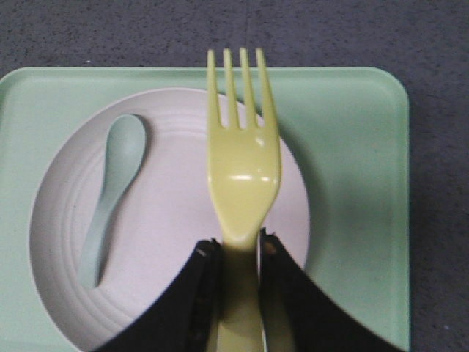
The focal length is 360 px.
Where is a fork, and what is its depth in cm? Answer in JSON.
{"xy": [245, 166], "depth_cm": 11.7}
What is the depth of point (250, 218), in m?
0.110
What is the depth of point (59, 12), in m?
0.370
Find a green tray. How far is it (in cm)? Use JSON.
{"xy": [344, 116], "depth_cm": 31.1}
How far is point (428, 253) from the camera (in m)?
0.283
